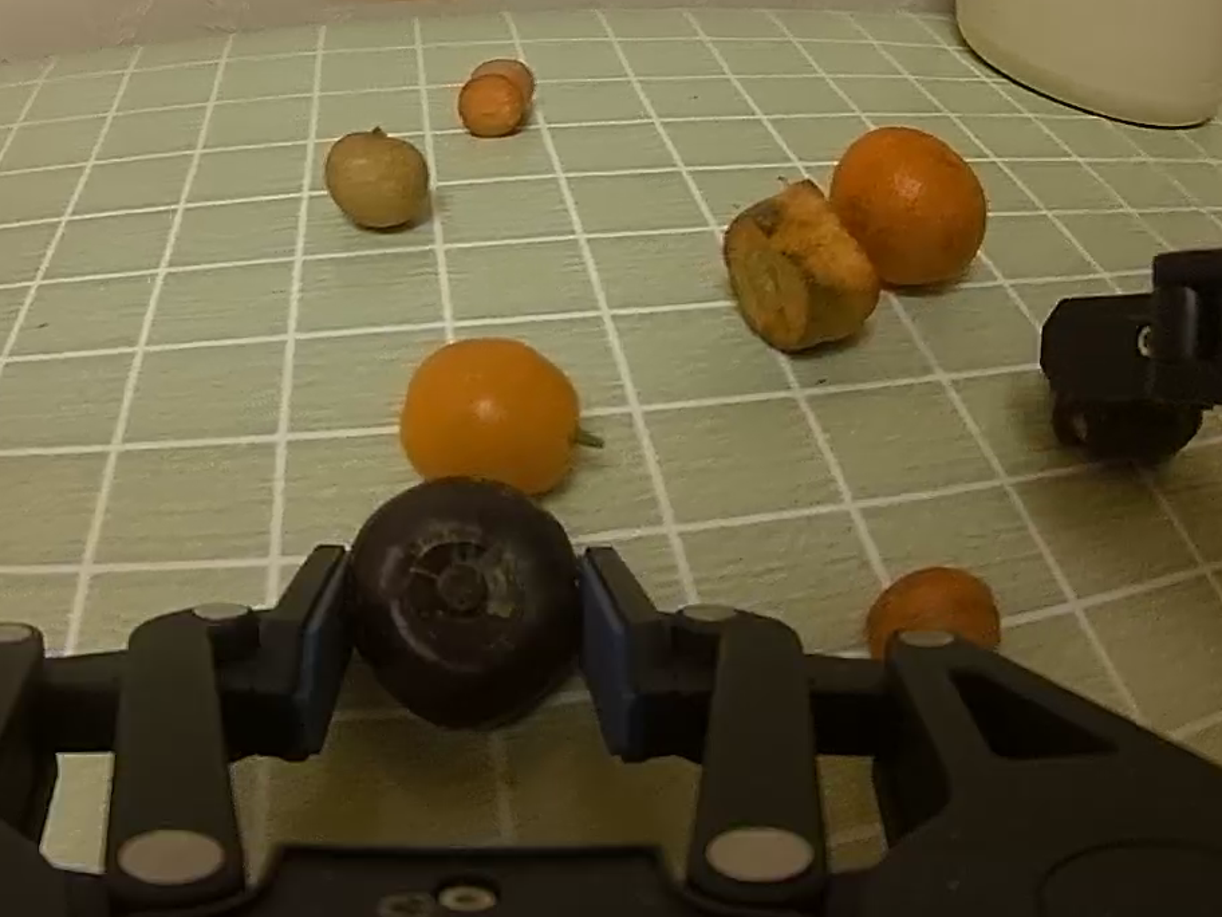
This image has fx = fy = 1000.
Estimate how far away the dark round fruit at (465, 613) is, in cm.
14.4
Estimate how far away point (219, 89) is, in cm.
34.7
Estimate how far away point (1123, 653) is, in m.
0.15
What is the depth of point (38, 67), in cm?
37.4
